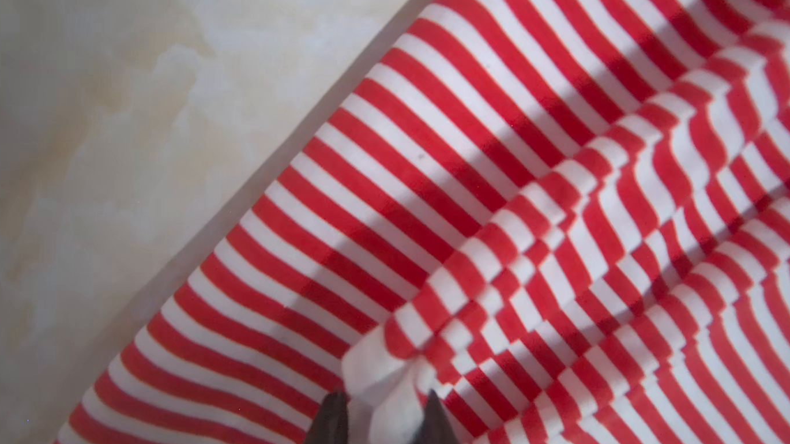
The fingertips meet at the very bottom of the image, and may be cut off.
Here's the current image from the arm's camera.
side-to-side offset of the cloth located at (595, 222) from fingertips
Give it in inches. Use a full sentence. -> To be in line with the cloth, the fingertips should slide 2.1 in to the right.
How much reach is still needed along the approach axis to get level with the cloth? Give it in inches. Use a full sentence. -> Along the tool axis, the cloth sits beyond the tool tip by 0.8 in.
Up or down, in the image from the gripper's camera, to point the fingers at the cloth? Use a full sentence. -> Seen from the hand camera, aiming at the cloth calls for a shift up.
